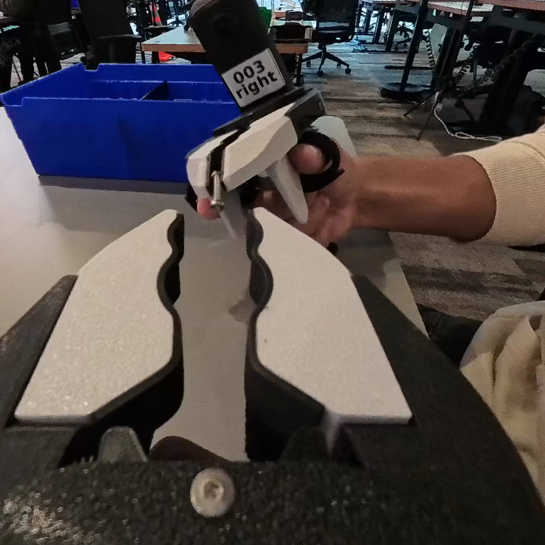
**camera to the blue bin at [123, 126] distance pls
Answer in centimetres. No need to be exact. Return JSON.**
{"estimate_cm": 38}

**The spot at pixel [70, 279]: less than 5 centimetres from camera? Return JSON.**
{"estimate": false}

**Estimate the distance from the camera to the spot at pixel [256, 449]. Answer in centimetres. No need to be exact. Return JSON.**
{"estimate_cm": 21}

